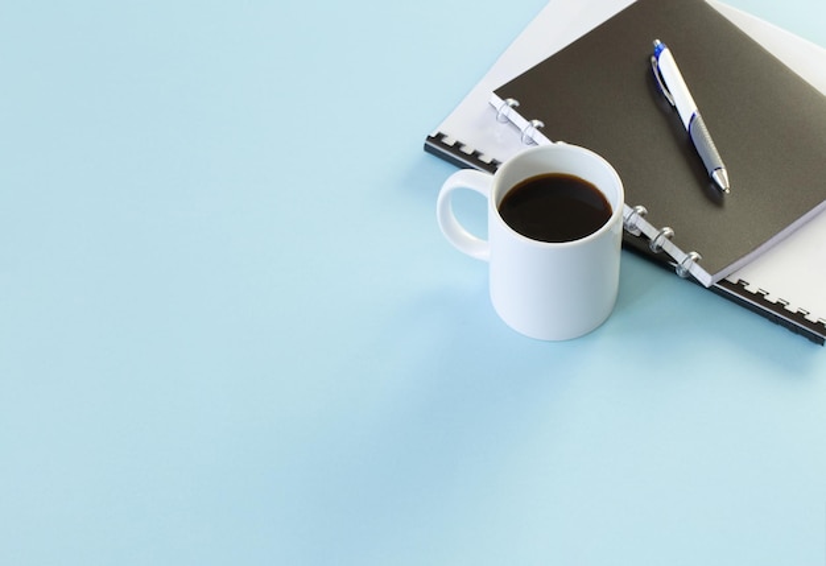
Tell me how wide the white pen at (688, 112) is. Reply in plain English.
It's about 1.2 centimetres across.
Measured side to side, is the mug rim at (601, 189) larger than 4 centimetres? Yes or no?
yes
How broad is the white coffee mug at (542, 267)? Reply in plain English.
8.8 centimetres, roughly.
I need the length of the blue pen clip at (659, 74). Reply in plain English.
Roughly 4.4 centimetres at its longest.
